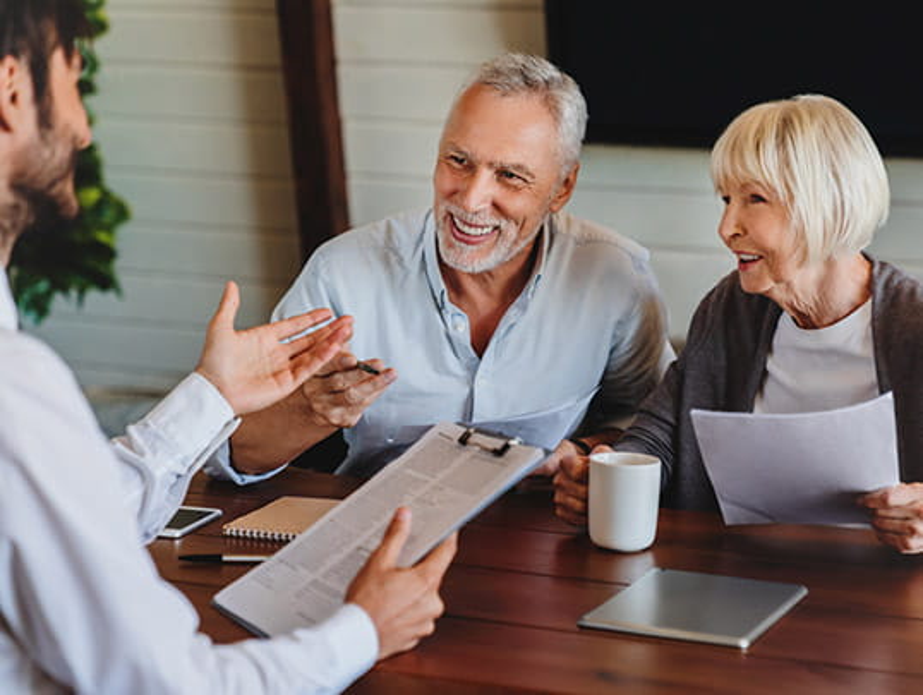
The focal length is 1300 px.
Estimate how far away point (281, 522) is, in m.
1.729
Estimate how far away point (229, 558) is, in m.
1.613
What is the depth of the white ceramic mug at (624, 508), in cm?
160.3
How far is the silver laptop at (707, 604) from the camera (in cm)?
143.1
